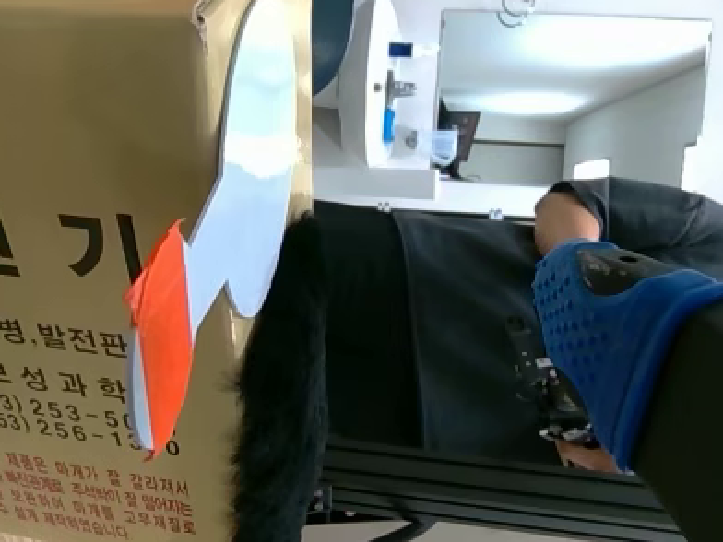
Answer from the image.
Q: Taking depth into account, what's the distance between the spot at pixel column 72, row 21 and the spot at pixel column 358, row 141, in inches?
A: 97.0 inches
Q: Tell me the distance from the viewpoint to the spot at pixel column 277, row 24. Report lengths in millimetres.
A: 147 millimetres
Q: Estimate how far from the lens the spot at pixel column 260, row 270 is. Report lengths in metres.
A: 0.156 metres
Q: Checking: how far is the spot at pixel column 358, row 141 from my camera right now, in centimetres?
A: 253.7 centimetres
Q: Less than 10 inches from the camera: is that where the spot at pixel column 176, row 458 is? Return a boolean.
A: true
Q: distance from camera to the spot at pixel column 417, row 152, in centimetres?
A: 284.8 centimetres
